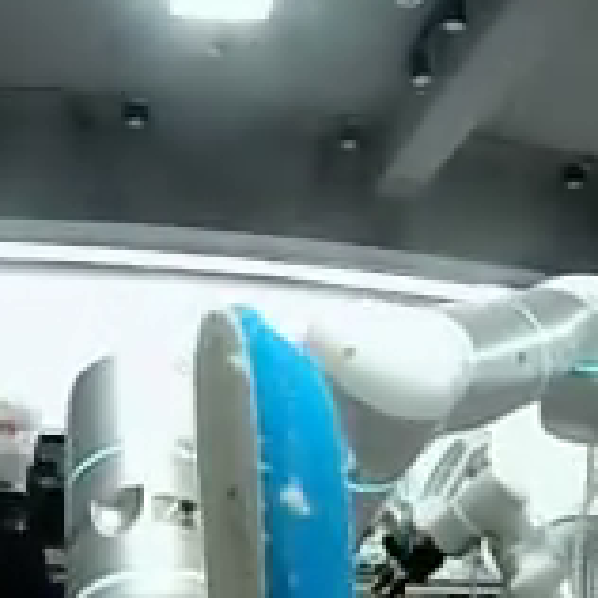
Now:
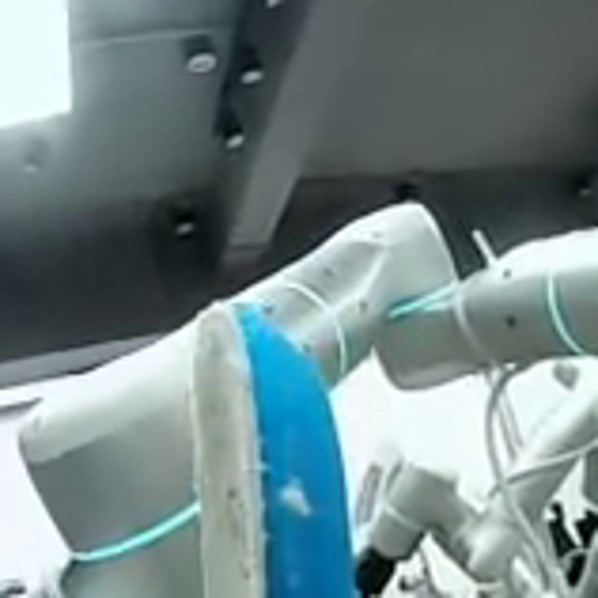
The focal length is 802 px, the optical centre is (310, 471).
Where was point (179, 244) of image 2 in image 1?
[342, 158]
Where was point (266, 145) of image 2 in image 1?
[450, 93]
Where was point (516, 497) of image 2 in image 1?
[576, 534]
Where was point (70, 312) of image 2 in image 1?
[219, 193]
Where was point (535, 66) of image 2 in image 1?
out of view
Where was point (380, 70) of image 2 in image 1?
[580, 53]
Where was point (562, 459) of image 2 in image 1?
out of view
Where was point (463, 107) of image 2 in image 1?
out of view
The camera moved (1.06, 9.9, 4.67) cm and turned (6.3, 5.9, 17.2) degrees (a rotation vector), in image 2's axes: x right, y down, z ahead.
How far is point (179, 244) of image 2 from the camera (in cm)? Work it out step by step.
Match in image 1: (342, 158)
Lens distortion: too large to triangulate
Depth by eye ≈ 465.6 cm
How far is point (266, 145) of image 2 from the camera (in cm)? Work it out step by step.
Match in image 1: (450, 93)
Lens distortion: too large to triangulate
Depth by eye ≈ 341.8 cm
